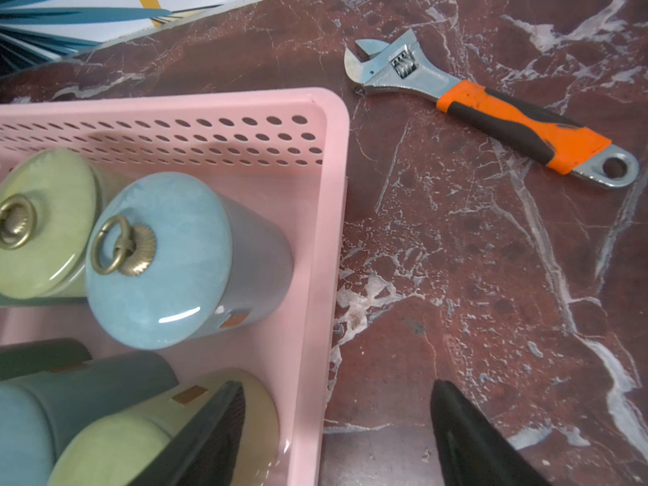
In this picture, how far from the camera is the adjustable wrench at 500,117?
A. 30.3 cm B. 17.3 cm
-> B. 17.3 cm
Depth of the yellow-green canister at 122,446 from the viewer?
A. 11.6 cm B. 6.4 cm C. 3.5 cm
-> A. 11.6 cm
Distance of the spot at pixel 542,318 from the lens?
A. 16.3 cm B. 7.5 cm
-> A. 16.3 cm
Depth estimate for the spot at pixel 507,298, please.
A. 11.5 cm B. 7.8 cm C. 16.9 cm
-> C. 16.9 cm
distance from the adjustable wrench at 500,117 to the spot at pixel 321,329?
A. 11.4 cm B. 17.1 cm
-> B. 17.1 cm
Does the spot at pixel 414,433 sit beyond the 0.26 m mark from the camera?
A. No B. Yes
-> A. No
